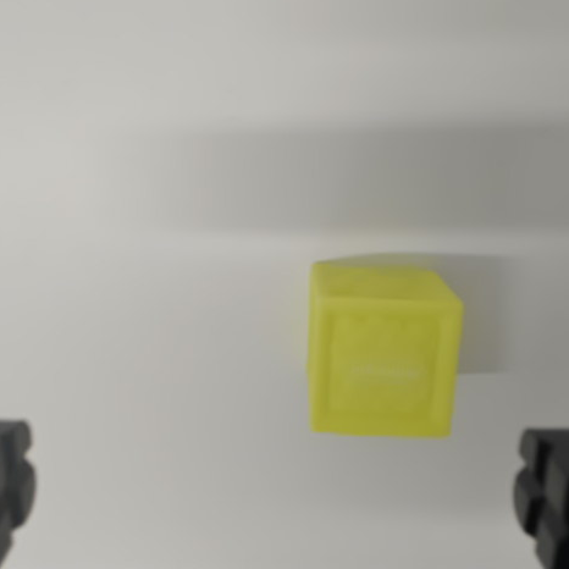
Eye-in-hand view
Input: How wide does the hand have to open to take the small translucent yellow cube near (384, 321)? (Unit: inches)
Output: Close to 2 in.
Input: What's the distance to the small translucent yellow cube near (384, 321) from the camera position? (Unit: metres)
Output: Roughly 0.23 m.
